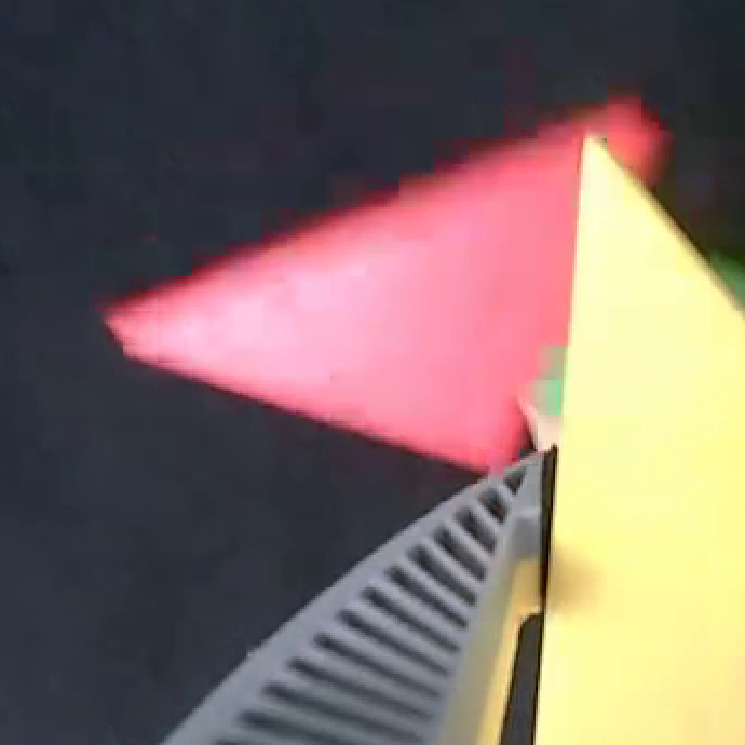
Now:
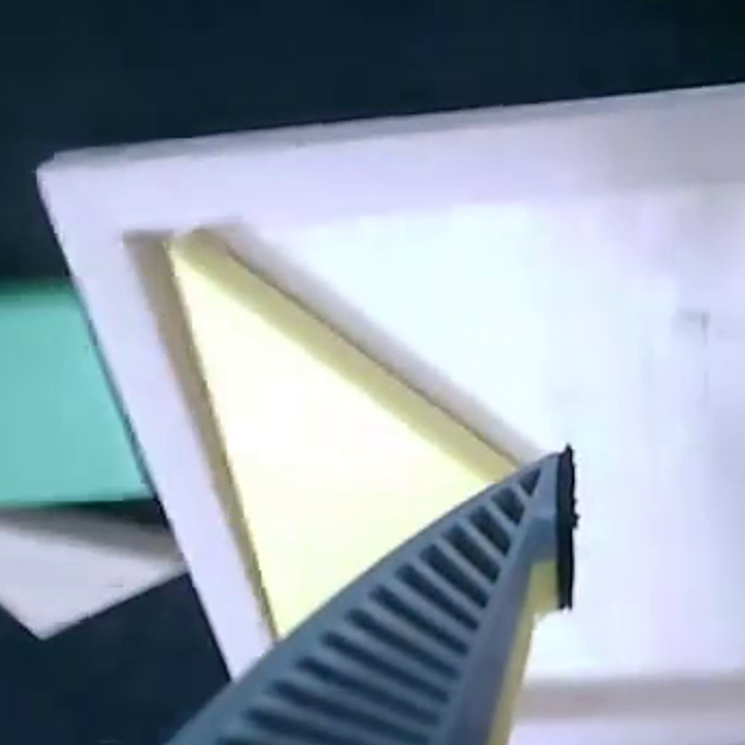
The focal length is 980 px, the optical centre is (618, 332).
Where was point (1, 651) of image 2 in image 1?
[282, 548]
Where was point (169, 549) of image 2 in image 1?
hidden
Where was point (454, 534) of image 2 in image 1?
on the gripper
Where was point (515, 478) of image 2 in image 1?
on the gripper
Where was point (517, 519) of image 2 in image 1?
on the gripper
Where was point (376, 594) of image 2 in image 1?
on the gripper
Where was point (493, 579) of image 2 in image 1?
on the gripper
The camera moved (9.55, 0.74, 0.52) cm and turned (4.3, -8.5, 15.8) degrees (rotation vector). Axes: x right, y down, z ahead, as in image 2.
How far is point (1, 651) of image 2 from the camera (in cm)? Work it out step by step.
Same point in image 1: (282, 548)
Lens distortion: small
Corrected for the turn = (282, 548) rotated by (-4.3, 8.5, -15.8) degrees = (510, 680)
Disparity in x = 510 - 1 = 509 px
Pixels from centre = 510 - 618 = -108 px
Depth = (focal length * move right - pixels from centre * move ahead) / disparity = (980 * 9.55 - (-108) * 0.52) / 509 = (9359 - (-56.16)) / 509 = 9415.16 / 509 = 18.5 cm
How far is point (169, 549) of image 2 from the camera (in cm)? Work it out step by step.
Same point in image 1: hidden, so can't triangulate
Estimated depth ≈ 17.1 cm
